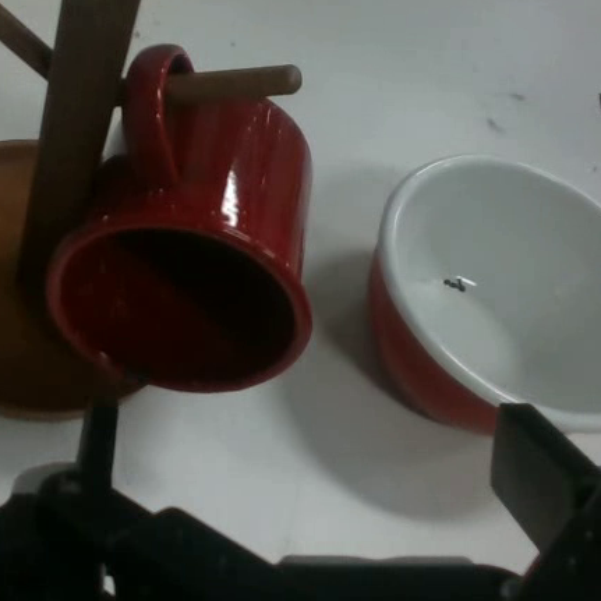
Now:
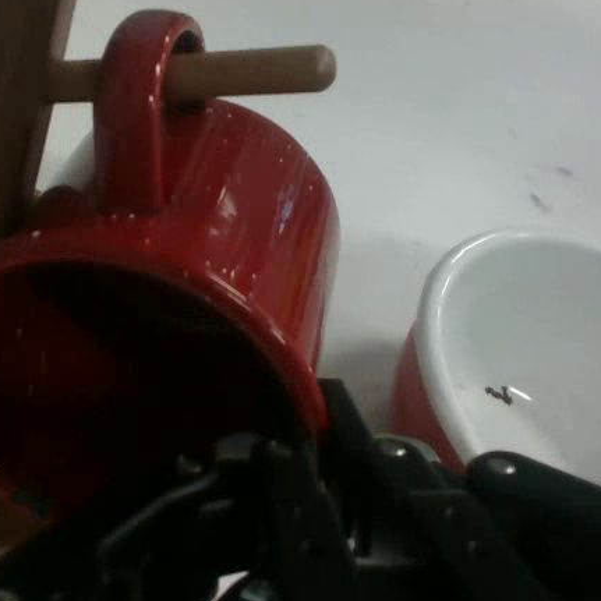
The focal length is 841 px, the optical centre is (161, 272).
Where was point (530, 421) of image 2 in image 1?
[480, 304]
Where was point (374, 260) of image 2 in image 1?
[356, 185]
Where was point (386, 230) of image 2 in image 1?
[367, 160]
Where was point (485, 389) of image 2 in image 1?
[444, 281]
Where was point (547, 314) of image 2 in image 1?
[487, 221]
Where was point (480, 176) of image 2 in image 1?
[445, 107]
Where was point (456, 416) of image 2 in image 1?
[406, 299]
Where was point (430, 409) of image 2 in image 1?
[389, 296]
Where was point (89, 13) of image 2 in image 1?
out of view
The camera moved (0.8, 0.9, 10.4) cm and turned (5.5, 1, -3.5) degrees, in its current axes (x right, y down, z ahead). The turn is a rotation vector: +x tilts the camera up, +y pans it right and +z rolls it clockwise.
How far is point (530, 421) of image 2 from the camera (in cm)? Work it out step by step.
Match in image 1: (480, 304)
Lens distortion: small
With the camera's turn undone = (480, 304) rotated by (-5.5, -1, 3.5) degrees = (461, 404)
Shift in x = 461 − 530 = -69 px
Pixels from centre = 461 − 161 = 300 px
Depth = (focal length × move right − pixels from centre × move ahead) / shift = (841 × 0.8 − 300 × 10.4) / (-69) = (672.8 − 3120) / (-69) = -2447.2 / (-69) = 35.5 cm
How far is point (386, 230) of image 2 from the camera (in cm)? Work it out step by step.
Match in image 1: (367, 160)
Lens distortion: small
With the camera's turn undone = (367, 160) rotated by (-5.5, -1, 3.5) degrees = (354, 254)
Shift in x = 354 − 386 = -32 px
Pixels from centre = 354 − 161 = 193 px
Depth = (focal length × move right − pixels from centre × move ahead) / shift = (841 × 0.8 − 193 × 10.4) / (-32) = (672.8 − 2007.2) / (-32) = -1334.4 / (-32) = 41.7 cm
